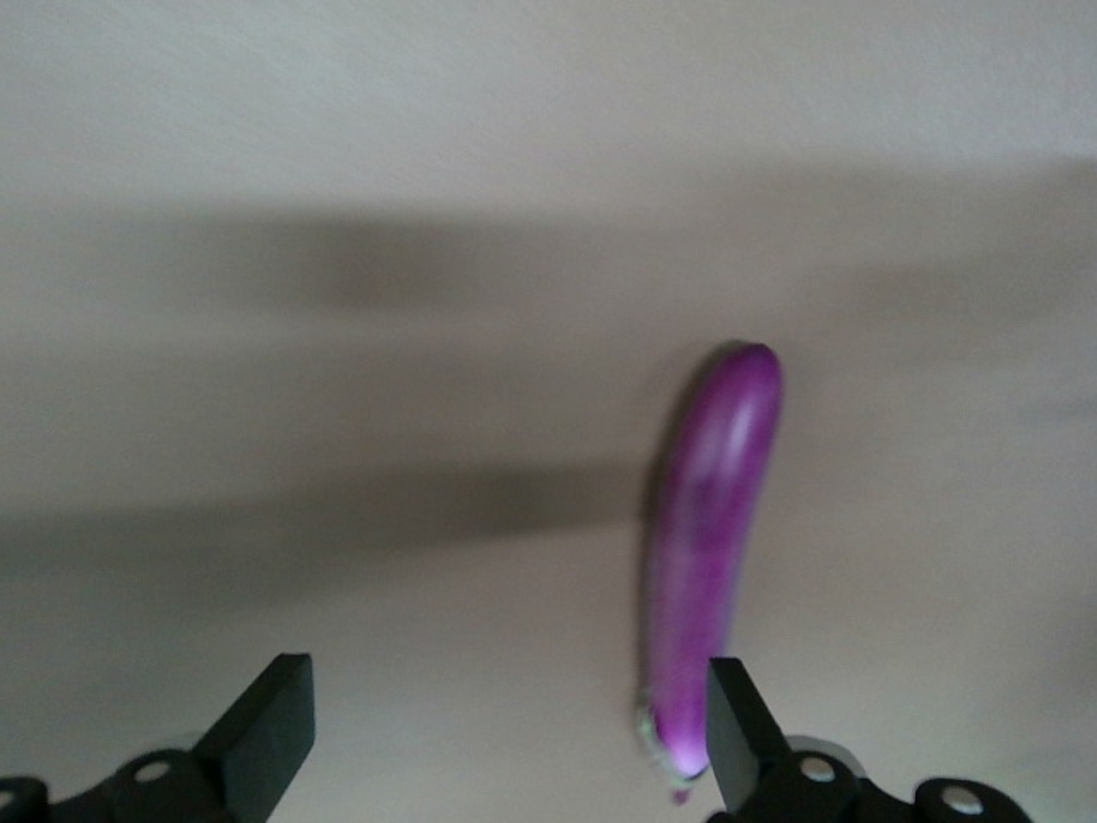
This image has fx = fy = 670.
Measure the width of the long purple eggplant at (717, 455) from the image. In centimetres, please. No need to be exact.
Roughly 4 cm.
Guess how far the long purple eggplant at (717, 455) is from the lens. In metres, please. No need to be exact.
0.26 m, roughly.
